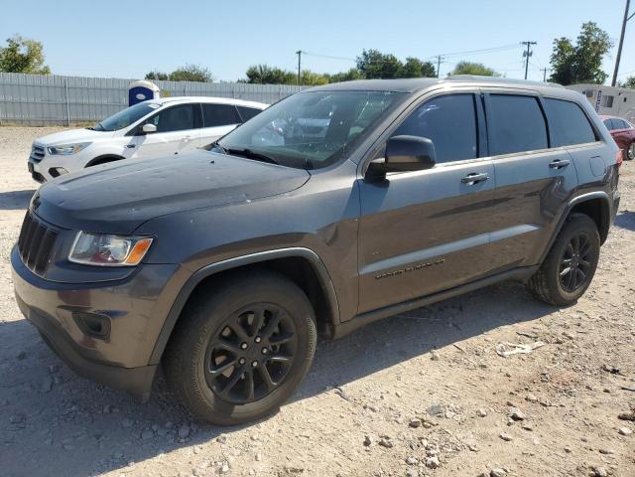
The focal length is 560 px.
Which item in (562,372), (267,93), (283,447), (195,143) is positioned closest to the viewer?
(283,447)

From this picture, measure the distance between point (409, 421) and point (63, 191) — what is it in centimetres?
229

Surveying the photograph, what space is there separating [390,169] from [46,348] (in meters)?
2.57

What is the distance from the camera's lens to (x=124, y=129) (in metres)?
8.75

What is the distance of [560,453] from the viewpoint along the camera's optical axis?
2912 mm

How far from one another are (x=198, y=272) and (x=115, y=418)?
1103 mm

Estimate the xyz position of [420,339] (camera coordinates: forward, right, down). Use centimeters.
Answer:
(421, 77, 76)

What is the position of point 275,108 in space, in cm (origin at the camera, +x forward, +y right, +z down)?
(429, -32, -100)

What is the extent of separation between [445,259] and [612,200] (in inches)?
86.9

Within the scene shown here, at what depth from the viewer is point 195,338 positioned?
2.70m

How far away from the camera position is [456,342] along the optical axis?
4191mm

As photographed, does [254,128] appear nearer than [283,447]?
No

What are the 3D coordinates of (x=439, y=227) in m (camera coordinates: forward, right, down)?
(3.57, 0.78, -0.07)

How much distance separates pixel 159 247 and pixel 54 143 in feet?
22.7

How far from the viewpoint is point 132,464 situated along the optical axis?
272 cm

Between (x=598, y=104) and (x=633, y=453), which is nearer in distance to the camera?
(x=633, y=453)

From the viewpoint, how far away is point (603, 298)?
17.0 feet

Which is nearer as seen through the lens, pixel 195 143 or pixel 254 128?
pixel 254 128

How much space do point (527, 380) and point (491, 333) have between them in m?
0.74

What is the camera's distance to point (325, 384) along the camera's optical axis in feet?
11.6

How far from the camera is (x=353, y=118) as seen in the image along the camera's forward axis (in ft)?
11.7

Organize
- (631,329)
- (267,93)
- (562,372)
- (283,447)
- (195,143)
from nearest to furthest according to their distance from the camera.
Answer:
(283,447)
(562,372)
(631,329)
(195,143)
(267,93)

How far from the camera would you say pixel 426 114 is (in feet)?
11.9
